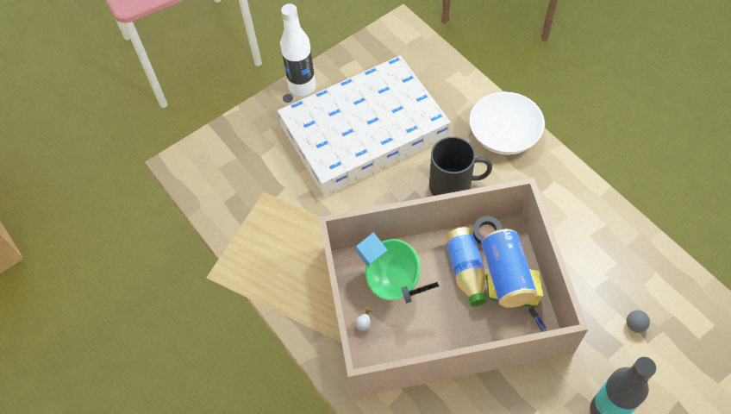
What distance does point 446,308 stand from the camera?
139.7 cm

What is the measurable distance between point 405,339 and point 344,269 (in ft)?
0.591

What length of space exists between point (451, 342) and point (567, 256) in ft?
0.937

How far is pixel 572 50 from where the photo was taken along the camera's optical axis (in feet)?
9.243

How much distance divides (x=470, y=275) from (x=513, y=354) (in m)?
0.164

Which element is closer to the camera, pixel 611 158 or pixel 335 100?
pixel 335 100

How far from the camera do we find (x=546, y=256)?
4.483 feet

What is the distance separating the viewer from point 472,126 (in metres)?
1.555

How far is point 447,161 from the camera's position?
1.528 meters

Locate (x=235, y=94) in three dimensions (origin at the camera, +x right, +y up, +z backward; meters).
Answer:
(-0.473, 0.410, -2.776)

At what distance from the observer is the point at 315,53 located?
286.0cm

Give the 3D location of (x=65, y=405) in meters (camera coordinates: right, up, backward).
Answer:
(-0.874, -0.580, -2.219)

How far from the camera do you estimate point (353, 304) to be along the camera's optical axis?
1.409 meters

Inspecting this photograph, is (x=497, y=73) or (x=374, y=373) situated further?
(x=497, y=73)

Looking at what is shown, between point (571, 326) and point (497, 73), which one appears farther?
point (497, 73)

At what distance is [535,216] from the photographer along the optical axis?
139.0 centimetres

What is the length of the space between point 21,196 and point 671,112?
2.261 m

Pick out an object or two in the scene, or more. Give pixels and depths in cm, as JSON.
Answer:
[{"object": "block", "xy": [370, 249], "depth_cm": 134.4}, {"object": "bottle", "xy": [467, 264], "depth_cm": 138.0}, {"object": "can", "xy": [509, 268], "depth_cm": 127.8}, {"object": "mug", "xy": [453, 160], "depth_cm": 152.4}]
